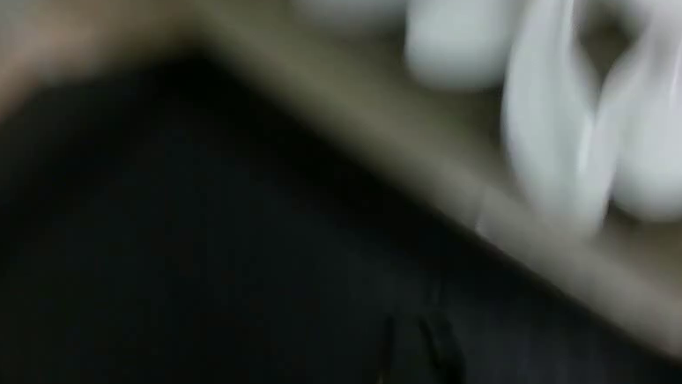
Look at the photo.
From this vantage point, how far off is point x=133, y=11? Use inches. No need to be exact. Depth: 12 in.
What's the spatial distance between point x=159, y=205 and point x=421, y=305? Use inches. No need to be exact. Best guess: 4 in.
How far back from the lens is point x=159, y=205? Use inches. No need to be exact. Maybe 11 in.
